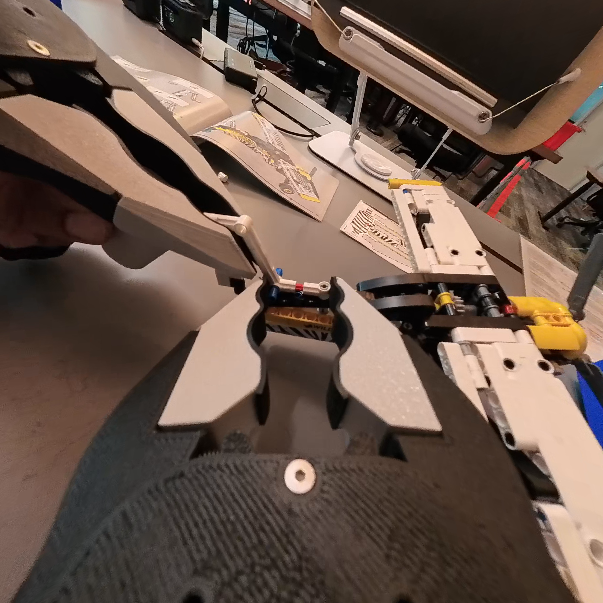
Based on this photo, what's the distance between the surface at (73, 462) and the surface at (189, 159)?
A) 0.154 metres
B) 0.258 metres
A) 0.154 metres
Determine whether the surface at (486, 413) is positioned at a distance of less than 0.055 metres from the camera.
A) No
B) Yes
A) No
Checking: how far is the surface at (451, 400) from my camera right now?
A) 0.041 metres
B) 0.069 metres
B) 0.069 metres
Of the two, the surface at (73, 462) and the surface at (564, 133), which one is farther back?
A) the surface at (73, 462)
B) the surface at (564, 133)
B) the surface at (564, 133)
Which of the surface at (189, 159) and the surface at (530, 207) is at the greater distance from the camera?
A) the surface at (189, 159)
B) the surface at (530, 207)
B) the surface at (530, 207)
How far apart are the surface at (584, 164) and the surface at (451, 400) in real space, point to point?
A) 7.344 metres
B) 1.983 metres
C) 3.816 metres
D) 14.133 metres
A) 7.344 metres
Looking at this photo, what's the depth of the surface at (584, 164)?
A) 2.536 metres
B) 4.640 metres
B) 4.640 metres
